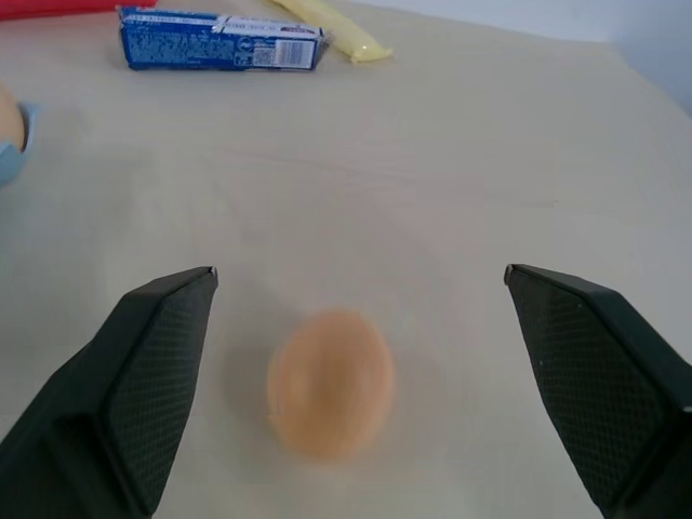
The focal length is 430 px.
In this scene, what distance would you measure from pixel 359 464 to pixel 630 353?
97 millimetres

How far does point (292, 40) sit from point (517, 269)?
33.3 cm

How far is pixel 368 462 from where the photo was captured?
0.14 meters

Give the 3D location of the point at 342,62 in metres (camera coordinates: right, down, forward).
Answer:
(0.004, -0.194, 0.423)

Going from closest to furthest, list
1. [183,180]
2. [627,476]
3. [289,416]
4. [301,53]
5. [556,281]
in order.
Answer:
[627,476] < [556,281] < [289,416] < [183,180] < [301,53]

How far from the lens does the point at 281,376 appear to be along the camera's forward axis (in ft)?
0.42

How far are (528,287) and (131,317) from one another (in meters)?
0.08

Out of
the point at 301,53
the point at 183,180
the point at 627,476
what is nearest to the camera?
the point at 627,476

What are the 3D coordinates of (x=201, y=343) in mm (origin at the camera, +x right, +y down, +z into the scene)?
(-30, 19, 95)

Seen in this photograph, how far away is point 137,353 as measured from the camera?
0.06 meters

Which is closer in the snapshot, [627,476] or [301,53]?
[627,476]

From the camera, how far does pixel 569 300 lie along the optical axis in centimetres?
7.7

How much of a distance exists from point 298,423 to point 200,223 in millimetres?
129

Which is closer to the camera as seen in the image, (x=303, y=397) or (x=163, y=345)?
(x=163, y=345)

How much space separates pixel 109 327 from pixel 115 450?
0.062 ft

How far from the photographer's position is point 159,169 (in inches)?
9.71

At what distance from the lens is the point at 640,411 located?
0.197 feet

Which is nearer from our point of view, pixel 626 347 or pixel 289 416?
pixel 626 347

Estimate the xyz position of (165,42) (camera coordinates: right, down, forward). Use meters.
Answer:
(-0.134, -0.168, 0.331)

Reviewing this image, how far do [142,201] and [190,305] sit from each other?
0.16 metres

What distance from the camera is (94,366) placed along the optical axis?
60 mm

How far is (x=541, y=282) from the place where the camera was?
8.8cm

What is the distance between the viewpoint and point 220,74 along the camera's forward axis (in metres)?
0.36
